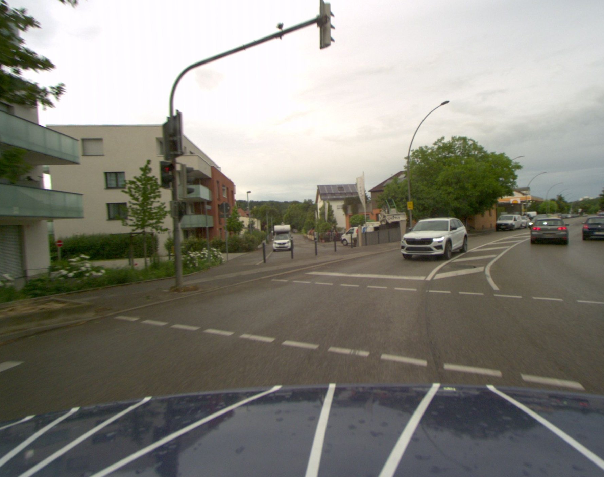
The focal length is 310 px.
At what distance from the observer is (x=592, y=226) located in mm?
16736

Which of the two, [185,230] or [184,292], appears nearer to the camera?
[184,292]

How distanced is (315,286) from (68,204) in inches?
581

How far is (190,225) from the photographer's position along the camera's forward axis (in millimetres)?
30889

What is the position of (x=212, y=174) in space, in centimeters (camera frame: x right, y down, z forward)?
(-976, -723, 3576)

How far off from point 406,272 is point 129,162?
1136 inches

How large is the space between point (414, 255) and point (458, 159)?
74.4 feet

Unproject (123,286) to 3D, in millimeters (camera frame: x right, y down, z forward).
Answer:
(-4957, 1347, 9345)

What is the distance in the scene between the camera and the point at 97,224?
30.1 meters

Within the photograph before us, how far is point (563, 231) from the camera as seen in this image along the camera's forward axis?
566 inches

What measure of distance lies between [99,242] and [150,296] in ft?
75.7

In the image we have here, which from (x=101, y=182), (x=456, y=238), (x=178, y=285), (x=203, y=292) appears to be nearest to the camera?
(x=203, y=292)

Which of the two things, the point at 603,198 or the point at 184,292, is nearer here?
the point at 184,292

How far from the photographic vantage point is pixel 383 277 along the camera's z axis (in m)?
9.23

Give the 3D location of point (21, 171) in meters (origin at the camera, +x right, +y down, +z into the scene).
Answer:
(-5.63, -1.38, 6.89)

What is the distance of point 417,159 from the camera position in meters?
31.5

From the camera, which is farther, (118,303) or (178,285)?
(178,285)

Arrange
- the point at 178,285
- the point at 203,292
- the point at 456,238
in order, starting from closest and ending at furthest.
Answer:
1. the point at 203,292
2. the point at 178,285
3. the point at 456,238

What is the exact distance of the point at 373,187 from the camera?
44.8 metres

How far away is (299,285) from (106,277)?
5.52 metres

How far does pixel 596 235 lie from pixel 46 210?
1145 inches

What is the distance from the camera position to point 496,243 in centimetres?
1800

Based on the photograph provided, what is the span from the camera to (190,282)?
9689mm
